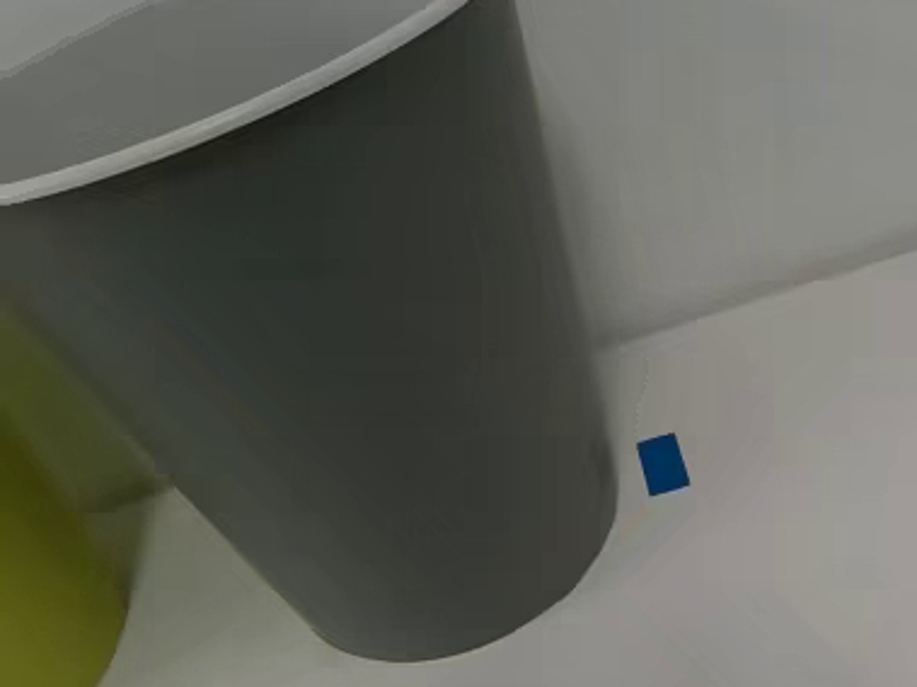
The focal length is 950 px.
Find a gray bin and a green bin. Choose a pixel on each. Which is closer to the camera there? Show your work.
Gray bin: at (366, 364), depth ≈ 28.4 cm
Green bin: at (47, 557), depth ≈ 40.1 cm
Depths: 28.4 < 40.1
Answer: gray bin
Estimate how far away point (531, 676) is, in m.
0.36
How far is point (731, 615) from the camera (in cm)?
36.1
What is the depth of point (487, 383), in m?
0.32
